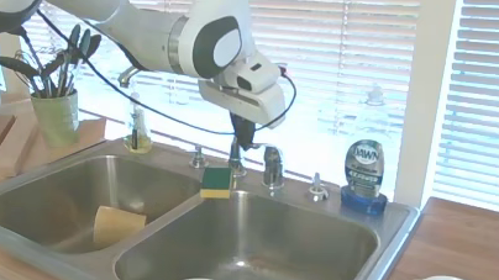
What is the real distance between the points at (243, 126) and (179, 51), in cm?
24.8
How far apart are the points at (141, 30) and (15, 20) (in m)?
0.38
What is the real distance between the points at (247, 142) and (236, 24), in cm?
26.8
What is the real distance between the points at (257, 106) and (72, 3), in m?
0.39
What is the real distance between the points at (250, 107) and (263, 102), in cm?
5.1
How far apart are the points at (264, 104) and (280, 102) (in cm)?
3.6
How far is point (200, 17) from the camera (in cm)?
70.4
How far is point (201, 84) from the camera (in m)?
0.93
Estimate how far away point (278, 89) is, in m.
0.81
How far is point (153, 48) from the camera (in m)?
0.73
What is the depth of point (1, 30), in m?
0.38
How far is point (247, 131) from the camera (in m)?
0.92
